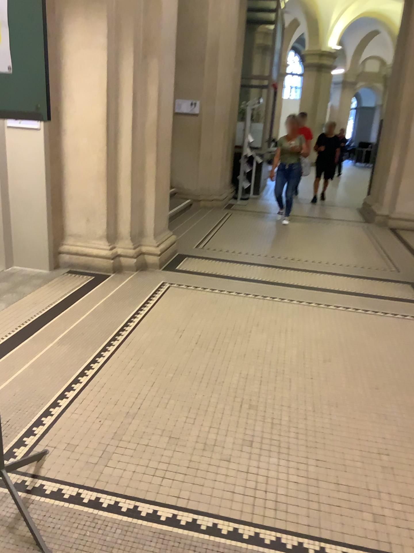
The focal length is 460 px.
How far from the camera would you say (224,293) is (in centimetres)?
418

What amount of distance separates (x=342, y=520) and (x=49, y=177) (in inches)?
144

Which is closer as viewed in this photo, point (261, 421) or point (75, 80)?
point (261, 421)

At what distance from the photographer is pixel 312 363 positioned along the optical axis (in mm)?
3035

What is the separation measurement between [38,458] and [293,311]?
8.01 ft

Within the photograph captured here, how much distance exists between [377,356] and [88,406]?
6.46ft

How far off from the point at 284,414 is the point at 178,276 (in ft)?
7.60

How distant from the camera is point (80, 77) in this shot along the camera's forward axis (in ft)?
13.3

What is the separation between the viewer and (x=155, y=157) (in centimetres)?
456

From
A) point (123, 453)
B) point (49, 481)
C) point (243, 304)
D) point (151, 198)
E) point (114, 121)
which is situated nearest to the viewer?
point (49, 481)

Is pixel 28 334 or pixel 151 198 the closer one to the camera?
pixel 28 334

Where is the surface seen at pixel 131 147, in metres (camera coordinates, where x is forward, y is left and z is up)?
(4.36, 0.71, 1.17)

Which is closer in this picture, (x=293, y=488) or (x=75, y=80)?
(x=293, y=488)

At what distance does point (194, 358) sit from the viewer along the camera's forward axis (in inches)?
117

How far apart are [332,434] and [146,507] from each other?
1.02 meters

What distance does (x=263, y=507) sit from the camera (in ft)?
6.05

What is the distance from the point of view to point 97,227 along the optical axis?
4.50 metres

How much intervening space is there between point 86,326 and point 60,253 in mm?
1460

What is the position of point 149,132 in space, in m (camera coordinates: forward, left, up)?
(4.46, 0.56, 1.35)

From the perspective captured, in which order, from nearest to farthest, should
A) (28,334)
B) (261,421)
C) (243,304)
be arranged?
(261,421)
(28,334)
(243,304)

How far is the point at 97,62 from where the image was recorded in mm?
4062

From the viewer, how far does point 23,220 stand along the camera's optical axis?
428 centimetres

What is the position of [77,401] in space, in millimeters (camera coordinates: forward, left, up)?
(2400, 673, -687)
